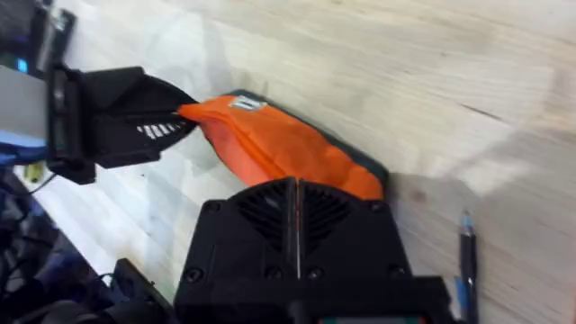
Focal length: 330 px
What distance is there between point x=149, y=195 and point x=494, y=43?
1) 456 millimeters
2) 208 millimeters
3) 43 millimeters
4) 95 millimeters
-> 1)
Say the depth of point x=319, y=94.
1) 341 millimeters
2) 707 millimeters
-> 1)
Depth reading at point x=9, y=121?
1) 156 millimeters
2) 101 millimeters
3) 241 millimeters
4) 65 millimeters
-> 3)
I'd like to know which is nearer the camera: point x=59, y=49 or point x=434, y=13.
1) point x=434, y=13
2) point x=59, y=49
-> 1)
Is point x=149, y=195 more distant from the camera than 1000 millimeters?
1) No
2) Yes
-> 1)
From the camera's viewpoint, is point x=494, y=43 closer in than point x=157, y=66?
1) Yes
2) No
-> 1)
